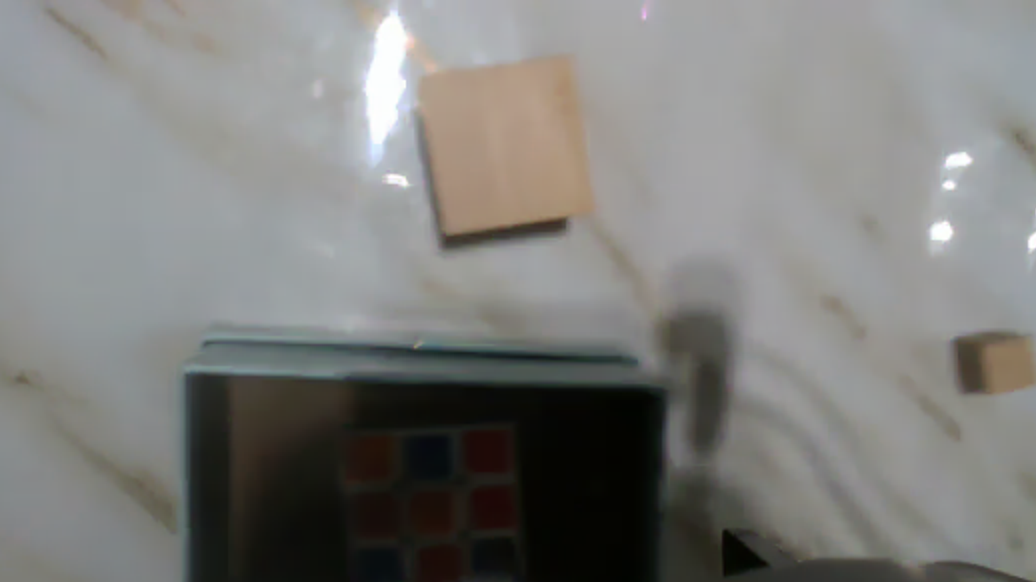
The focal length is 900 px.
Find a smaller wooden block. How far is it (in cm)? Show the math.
Location: (993, 353)
Edges: (992, 333), (999, 393)
Span in the image = √((999 - 992)² + (393 - 333)²) = 60 px
Physical span ≈ 2.3 cm
Distance = focal length · physical span / span in the image = 900 · 2.3 / 60 = 34.5 cm
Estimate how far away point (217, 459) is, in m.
0.277
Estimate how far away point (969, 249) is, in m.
0.353
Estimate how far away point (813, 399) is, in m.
0.357
